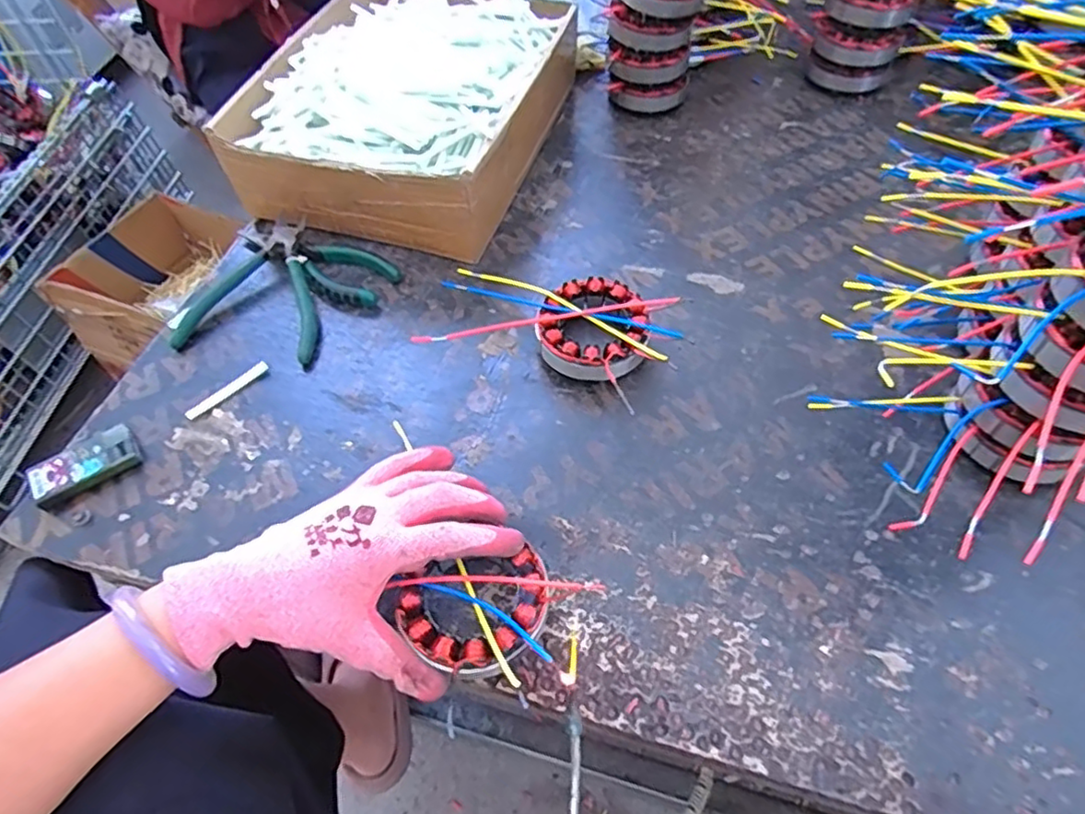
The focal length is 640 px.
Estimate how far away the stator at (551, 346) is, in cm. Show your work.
Edges: (441, 284), (665, 355)
Physical span ≈ 18.5 cm
Span in pixels = sqrt((665 - 441)^2 + (355 - 284)^2) = 235 px
Distance = focal length * physical span / span in pixels = 640 * 18.5 / 235 = 50.4 cm
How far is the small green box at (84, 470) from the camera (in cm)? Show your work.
Edges: (29, 491), (136, 439)
Physical span ≈ 8.4 cm
Span in pixels = sqrt((136 - 29)^2 + (491 - 439)^2) = 119 px
Distance = focal length * physical span / span in pixels = 640 * 8.4 / 119 = 45.2 cm
